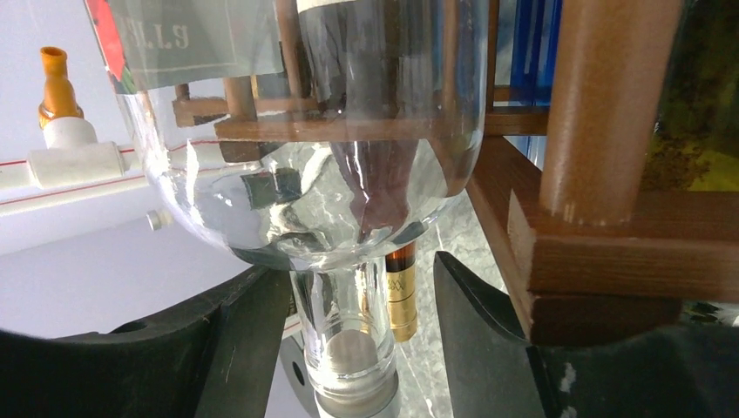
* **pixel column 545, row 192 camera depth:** 6 centimeters
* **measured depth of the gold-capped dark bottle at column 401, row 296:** 25 centimeters
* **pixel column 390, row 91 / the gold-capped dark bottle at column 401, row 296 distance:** 20 centimeters
